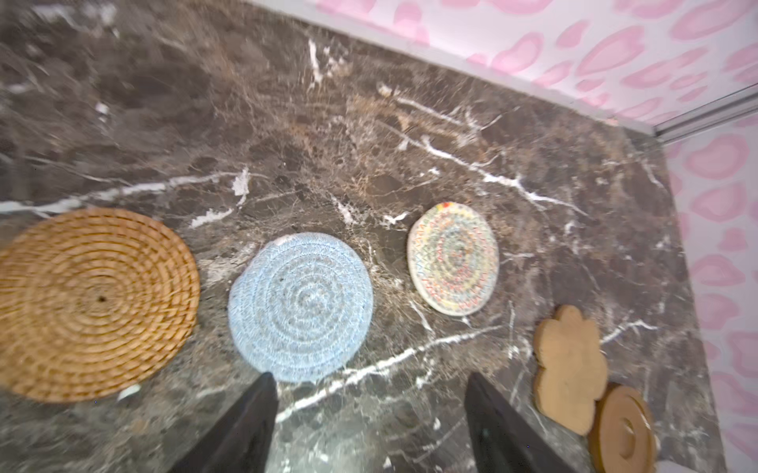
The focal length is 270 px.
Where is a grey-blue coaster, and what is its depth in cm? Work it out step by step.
Position in the image: (301, 296)
Edges: (250, 262), (355, 352)
Apparent size = √((355 - 250)² + (352 - 262)²) = 138 px
Physical size ≈ 10.4 cm
Distance = focal length × physical size / apparent size = 270 × 10.4 / 138 = 20.3 cm
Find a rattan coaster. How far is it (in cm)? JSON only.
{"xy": [101, 283], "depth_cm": 16.3}
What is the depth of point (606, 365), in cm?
33.0
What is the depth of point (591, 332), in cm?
31.8
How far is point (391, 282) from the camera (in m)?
0.240
